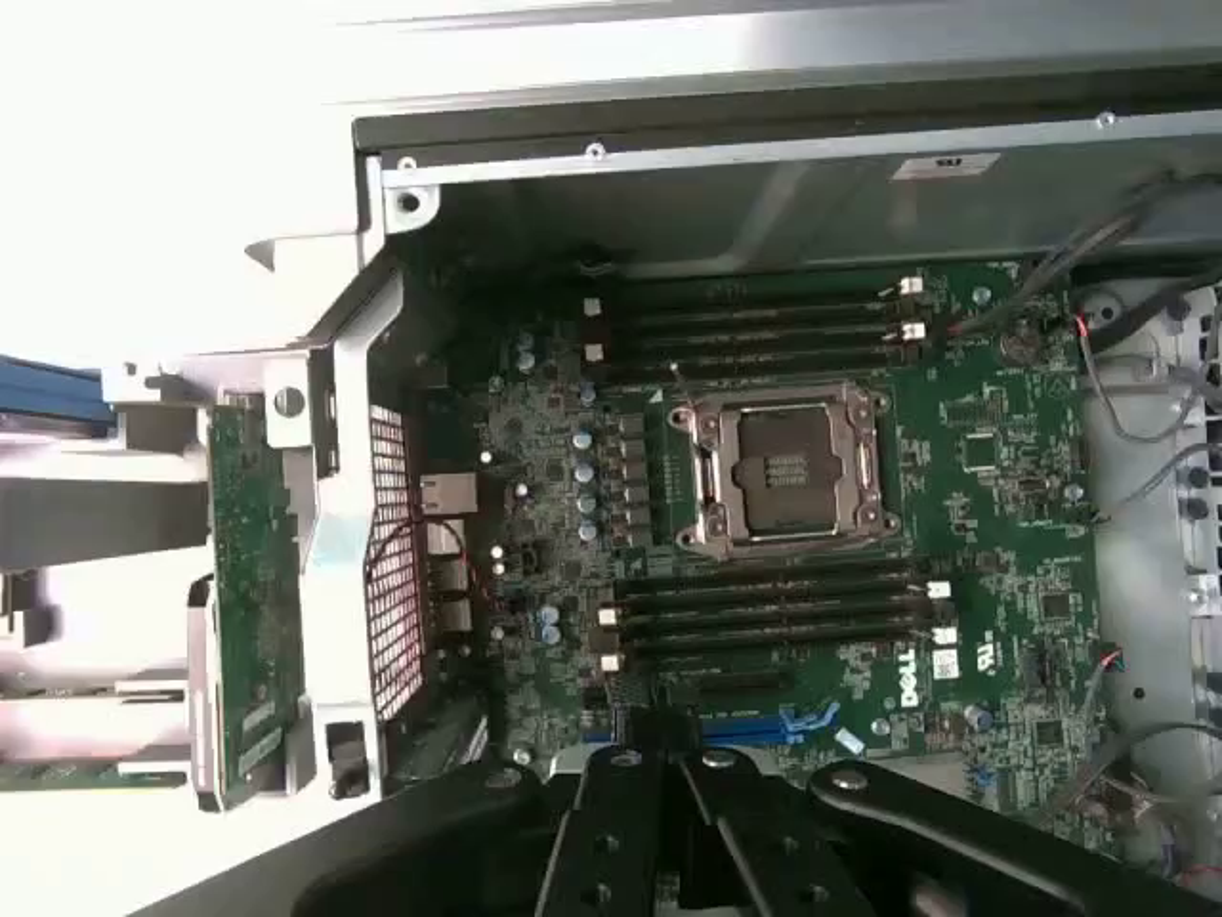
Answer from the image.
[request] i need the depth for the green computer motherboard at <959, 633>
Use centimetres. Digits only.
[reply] 34.7
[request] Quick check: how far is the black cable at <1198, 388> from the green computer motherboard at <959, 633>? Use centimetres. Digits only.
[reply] 16.6
